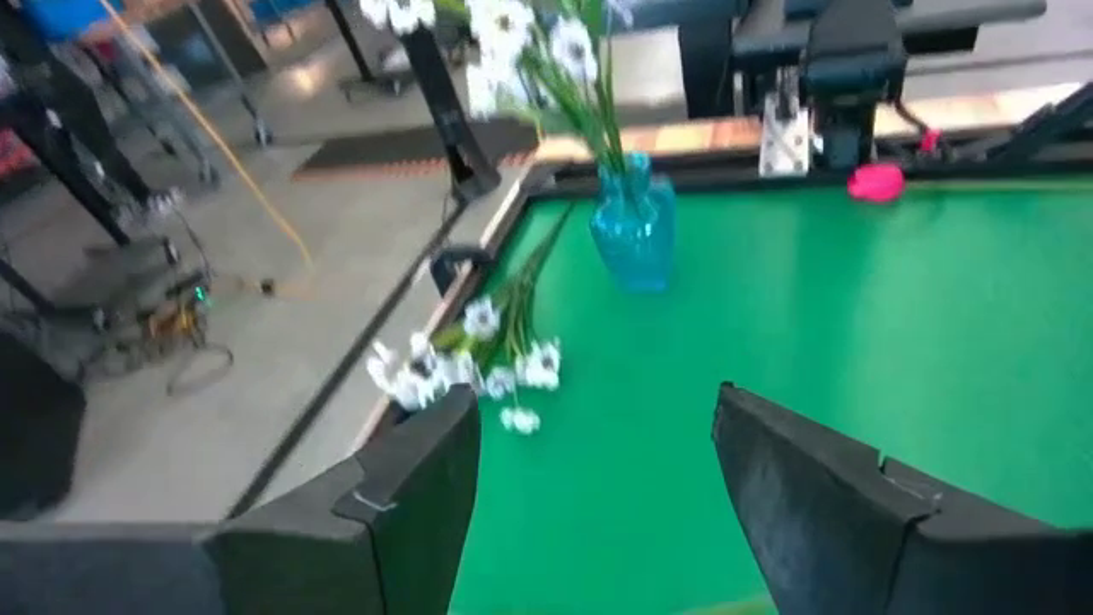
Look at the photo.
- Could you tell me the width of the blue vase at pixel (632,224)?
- 7.4 centimetres
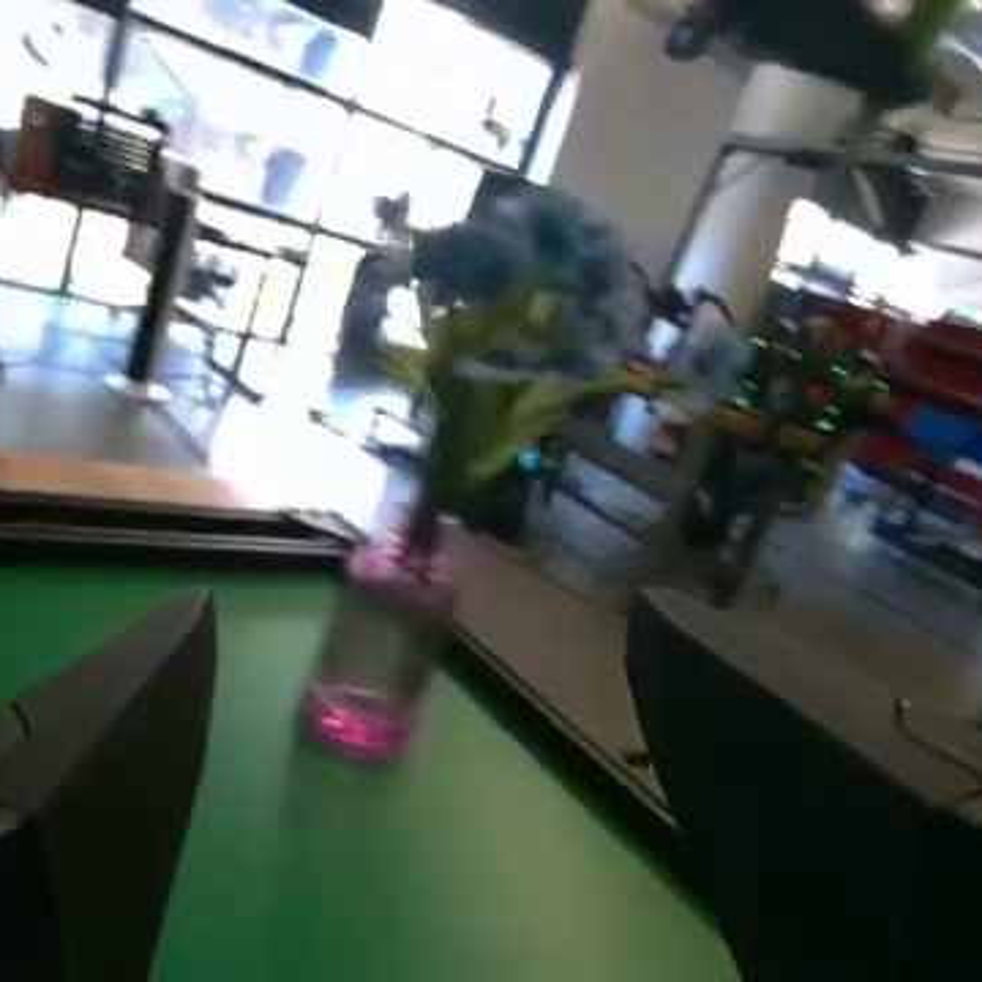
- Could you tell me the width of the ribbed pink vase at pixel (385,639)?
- 5.6 centimetres
